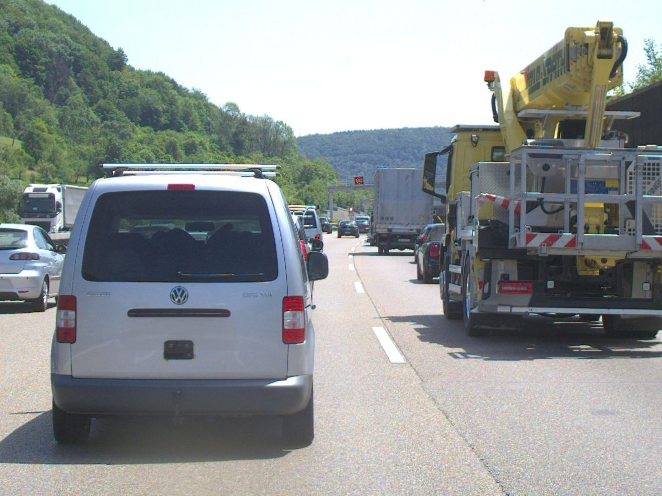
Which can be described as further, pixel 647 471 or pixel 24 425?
pixel 24 425

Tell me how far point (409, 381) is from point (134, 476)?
6336mm

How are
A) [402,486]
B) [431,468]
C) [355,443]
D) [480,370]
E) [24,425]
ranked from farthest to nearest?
[480,370] → [24,425] → [355,443] → [431,468] → [402,486]

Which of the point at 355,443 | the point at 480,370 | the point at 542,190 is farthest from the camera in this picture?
the point at 542,190

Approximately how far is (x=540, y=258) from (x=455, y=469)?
8.72m

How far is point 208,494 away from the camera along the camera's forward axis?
9.54 metres

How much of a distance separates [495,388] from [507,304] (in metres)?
5.50

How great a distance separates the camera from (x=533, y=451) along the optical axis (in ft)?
37.3

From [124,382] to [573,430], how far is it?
3.68 metres

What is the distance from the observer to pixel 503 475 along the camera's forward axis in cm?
1029

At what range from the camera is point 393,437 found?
1223 cm

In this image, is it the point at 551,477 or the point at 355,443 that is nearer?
the point at 551,477

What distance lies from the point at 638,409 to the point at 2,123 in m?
30.0

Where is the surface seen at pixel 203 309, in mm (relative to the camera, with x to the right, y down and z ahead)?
(-780, 376, 10559)

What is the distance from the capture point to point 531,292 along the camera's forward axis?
63.4 feet

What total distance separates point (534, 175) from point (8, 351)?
22.4 feet

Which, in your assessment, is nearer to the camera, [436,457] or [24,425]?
[436,457]

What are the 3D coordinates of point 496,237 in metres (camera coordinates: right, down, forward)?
(2.00, -0.12, 20.78)

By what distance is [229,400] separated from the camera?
10531 mm

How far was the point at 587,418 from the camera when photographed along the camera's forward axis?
531 inches

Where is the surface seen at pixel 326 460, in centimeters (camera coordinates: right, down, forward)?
(-3, 136, 1104)

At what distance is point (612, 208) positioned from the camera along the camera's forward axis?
65.1 feet

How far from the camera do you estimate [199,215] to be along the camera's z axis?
12699mm
